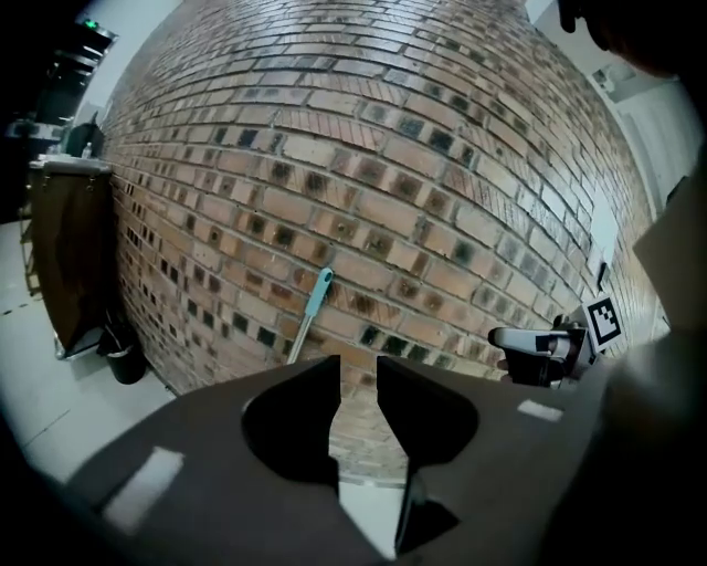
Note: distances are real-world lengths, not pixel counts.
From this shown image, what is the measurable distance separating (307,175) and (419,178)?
211 mm

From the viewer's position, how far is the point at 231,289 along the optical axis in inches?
13.92

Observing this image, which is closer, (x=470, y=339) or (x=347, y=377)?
(x=470, y=339)

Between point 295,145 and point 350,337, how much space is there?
0.42 meters

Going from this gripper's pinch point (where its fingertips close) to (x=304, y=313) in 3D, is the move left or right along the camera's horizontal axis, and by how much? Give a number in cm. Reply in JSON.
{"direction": "left", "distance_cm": 12.0}

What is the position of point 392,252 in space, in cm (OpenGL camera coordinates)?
(6.9, 5.1, -30.6)

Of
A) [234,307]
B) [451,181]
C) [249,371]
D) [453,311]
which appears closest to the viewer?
[451,181]

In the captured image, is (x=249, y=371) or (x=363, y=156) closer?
(x=363, y=156)

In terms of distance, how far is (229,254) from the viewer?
13.15 inches

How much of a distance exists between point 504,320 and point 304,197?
20.72 inches

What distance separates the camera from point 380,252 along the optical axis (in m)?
0.31

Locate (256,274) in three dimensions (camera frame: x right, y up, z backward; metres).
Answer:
(-0.220, 0.011, -0.339)

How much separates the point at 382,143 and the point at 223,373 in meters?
0.78

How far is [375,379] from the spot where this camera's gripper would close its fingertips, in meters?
0.34

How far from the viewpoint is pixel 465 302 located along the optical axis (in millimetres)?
317

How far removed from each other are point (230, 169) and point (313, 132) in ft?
0.69

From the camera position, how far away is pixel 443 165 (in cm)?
26.0

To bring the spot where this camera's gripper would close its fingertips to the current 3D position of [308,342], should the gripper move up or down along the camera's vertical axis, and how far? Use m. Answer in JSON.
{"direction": "down", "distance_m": 0.092}

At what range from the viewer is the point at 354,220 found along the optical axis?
0.981 feet

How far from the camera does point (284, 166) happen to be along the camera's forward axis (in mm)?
282

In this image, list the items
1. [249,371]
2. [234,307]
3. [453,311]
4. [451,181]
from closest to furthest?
[451,181], [453,311], [234,307], [249,371]

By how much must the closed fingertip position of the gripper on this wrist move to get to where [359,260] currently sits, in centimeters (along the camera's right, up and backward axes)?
(-0.1, 9.1, -20.5)

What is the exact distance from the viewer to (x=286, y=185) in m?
0.29

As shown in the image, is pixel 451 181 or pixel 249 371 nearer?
pixel 451 181

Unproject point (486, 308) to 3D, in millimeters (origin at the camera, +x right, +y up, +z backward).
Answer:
(294, -66, -317)

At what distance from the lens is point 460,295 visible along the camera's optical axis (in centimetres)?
31.5

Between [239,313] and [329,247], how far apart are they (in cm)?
29.1
